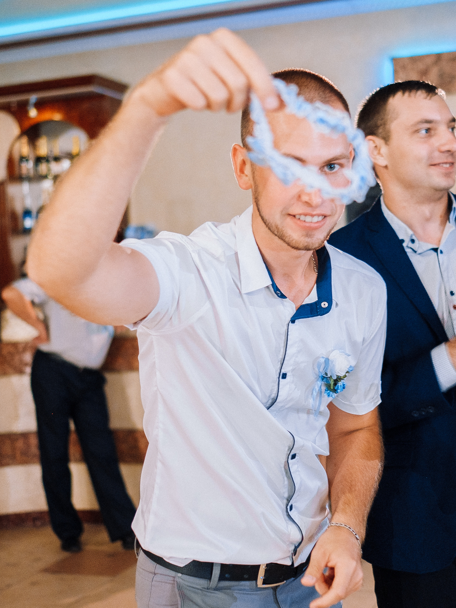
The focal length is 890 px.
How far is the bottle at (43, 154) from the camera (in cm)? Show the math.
Opposite edges: (40, 136), (44, 177)
Actual size ≈ 31.7 cm
Apparent size = √((44 - 40)² + (177 - 136)²) = 41 px
Depth = focal length · actual size / apparent size = 890 · 31.7 / 41 = 688.1 cm
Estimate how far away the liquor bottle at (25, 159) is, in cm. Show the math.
Opposite edges: (25, 135), (25, 178)
Actual size ≈ 32.3 cm
Apparent size = 178 - 135 = 43 px
Depth = focal length · actual size / apparent size = 890 · 32.3 / 43 = 668.5 cm
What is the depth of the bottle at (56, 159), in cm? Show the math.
Opposite edges: (54, 140), (57, 175)
Actual size ≈ 27.6 cm
Apparent size = √((57 - 54)² + (175 - 140)²) = 35 px
Depth = focal length · actual size / apparent size = 890 · 27.6 / 35 = 701.8 cm
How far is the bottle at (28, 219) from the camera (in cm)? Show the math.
Opposite edges: (28, 205), (28, 232)
Actual size ≈ 20.5 cm
Apparent size = 232 - 205 = 27 px
Depth = focal length · actual size / apparent size = 890 · 20.5 / 27 = 675.7 cm
